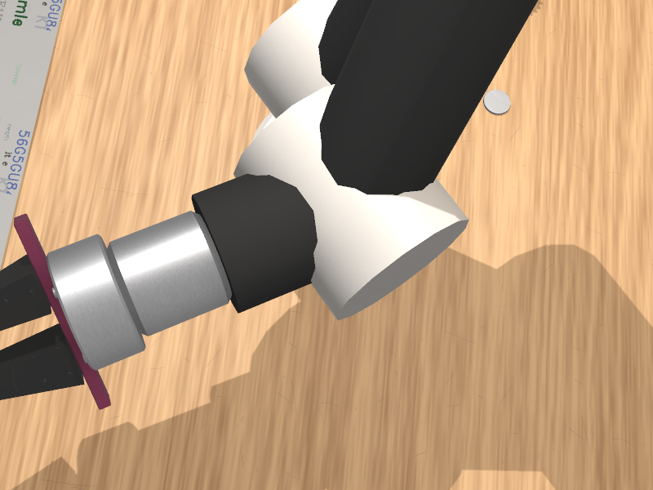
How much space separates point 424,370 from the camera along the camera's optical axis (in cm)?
55.7

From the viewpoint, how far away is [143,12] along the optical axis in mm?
619

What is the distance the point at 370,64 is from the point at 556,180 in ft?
0.903

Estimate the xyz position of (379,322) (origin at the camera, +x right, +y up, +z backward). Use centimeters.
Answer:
(3.3, -4.8, -56.4)

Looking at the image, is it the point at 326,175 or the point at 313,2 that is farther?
the point at 313,2

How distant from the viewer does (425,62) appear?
0.361 metres

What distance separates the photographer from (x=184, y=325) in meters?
0.550

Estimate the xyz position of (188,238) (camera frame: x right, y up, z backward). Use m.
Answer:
(-0.062, 0.003, -0.406)

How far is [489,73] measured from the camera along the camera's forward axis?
1.226 ft

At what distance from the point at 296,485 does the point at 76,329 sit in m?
0.193

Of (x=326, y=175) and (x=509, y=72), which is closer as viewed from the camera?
(x=326, y=175)

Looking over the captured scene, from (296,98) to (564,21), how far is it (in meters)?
0.289

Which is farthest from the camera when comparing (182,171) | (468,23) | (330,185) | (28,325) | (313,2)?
(182,171)

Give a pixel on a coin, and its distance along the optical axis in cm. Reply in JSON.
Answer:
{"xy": [496, 102], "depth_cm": 62.4}

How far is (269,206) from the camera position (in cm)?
40.6

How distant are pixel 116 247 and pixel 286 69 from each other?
0.124 meters

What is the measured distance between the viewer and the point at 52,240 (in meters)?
0.558

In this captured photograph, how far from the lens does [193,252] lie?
1.324 feet
